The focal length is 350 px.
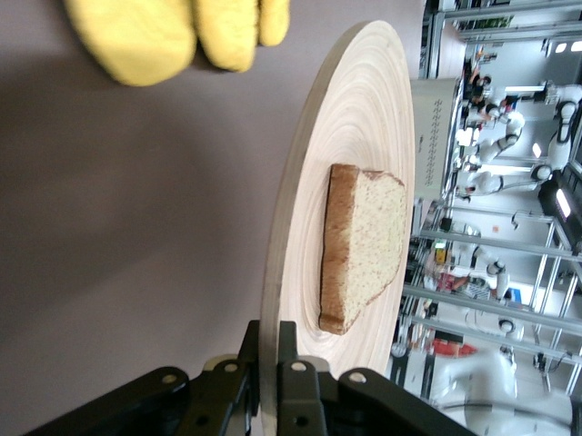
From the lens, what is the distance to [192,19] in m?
0.256

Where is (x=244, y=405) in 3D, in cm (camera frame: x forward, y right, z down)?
(11.3, -1.6, 5.9)

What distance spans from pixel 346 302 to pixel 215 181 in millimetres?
172

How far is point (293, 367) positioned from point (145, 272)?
0.625ft

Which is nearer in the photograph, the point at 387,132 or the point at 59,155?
the point at 59,155

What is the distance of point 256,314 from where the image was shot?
44.2cm

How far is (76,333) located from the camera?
22.6 cm

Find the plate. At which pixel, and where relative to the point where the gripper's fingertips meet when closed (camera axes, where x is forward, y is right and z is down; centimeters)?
(363, 119), offset (8.3, 5.9, -13.4)

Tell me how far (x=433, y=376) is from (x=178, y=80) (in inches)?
35.84

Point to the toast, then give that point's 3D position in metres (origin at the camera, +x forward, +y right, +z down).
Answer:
(368, 241), at (0.254, 0.054, 0.014)

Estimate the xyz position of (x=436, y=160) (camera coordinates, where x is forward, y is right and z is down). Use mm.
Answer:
(697, 284, -123)

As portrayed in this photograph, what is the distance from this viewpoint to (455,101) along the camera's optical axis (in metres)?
0.647

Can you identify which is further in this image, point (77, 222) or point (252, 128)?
point (252, 128)

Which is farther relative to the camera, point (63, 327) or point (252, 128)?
point (252, 128)

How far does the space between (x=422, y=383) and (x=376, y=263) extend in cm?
76.3

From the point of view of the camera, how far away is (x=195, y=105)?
0.966ft

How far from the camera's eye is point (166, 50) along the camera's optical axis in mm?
232

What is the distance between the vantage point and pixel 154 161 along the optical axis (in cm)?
26.3

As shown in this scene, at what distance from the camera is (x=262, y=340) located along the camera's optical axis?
0.425 feet
